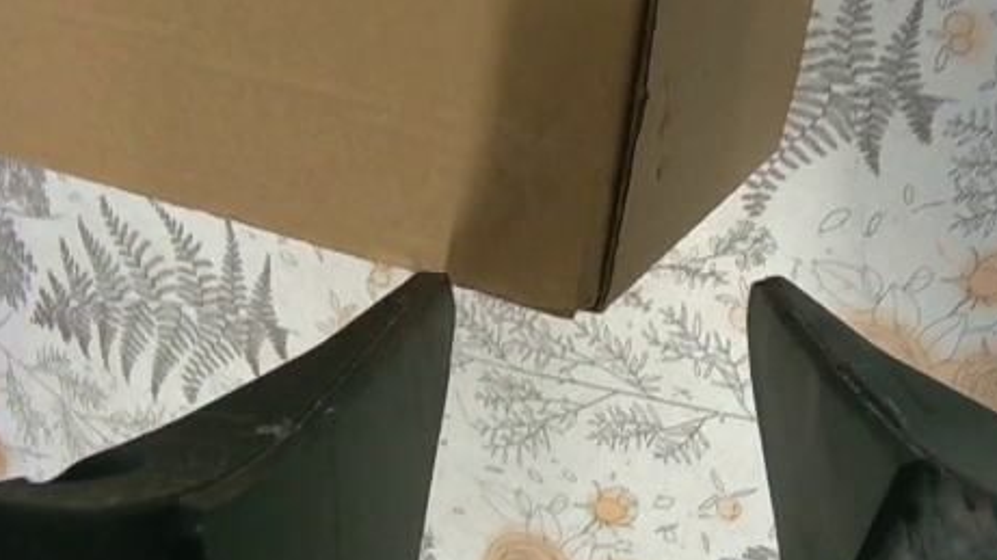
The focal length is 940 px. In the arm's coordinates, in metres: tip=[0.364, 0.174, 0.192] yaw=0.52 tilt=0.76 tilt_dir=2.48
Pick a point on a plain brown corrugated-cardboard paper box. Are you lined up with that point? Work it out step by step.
Plain brown corrugated-cardboard paper box: at (457, 94)
Going straight down, the gripper lands at: (615, 280)
Offset right in the picture ~ -0.024 m
Offset up in the picture ~ 0.031 m
Picture right, in the arm's axes = (cos(yaw), sin(yaw)) = (cos(0.52), sin(0.52)) = (0.868, 0.497)
Picture up, in the arm's axes = (-sin(yaw), cos(yaw)) = (-0.497, 0.868)
Move = offset right * picture right + offset up * picture up = -0.024 * (0.868, 0.497) + 0.031 * (-0.497, 0.868) = (-0.036, 0.015) m
New position = tip + move = (0.364, 0.174) + (-0.036, 0.015) = (0.328, 0.189) m
Distance to move = sqrt((-0.036)**2 + 0.015**2) = 0.039 m
Lined up (within 0.02 m)? 0.039 >= 0.02, so no
